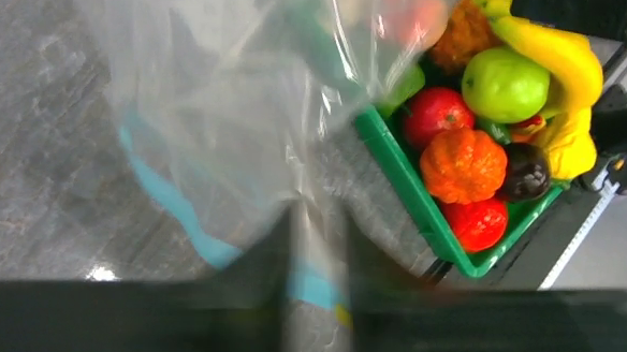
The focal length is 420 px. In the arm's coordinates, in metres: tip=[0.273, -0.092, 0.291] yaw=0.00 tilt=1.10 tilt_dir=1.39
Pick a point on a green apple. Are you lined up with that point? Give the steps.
Green apple: pixel (504, 83)
Going straight down, the gripper lands at: (221, 226)
Error right in the picture ≈ 0.240 m
Error up in the picture ≈ 0.130 m
Picture right, in the arm's axes = (cos(yaw), sin(yaw)) = (cos(0.00), sin(0.00)) = (1.000, 0.000)
Picture up, in the arm's axes = (-sin(yaw), cos(yaw)) = (0.000, 1.000)
Move = error right × picture right + error up × picture up = 0.240 × (1.000, 0.000) + 0.130 × (0.000, 1.000) = (0.240, 0.130) m
Target = tip + move = (0.273, -0.092) + (0.240, 0.130) = (0.513, 0.038) m
Distance to move = √(0.240² + 0.130²) = 0.273 m
Lined up (within 0.02 m)? 0.273 ≥ 0.02, so no
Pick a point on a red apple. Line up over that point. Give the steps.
Red apple: pixel (437, 110)
Going straight down, the gripper lands at: (221, 226)
Error right in the picture ≈ 0.210 m
Error up in the picture ≈ 0.120 m
Picture right, in the arm's axes = (cos(yaw), sin(yaw)) = (cos(0.00), sin(0.00)) = (1.000, 0.000)
Picture up, in the arm's axes = (-sin(yaw), cos(yaw)) = (0.000, 1.000)
Move = error right × picture right + error up × picture up = 0.210 × (1.000, 0.000) + 0.120 × (0.000, 1.000) = (0.210, 0.120) m
Target = tip + move = (0.273, -0.092) + (0.210, 0.120) = (0.483, 0.028) m
Distance to move = √(0.210² + 0.120²) = 0.242 m
Lined up already (within 0.02 m)? 0.242 ≥ 0.02, so no
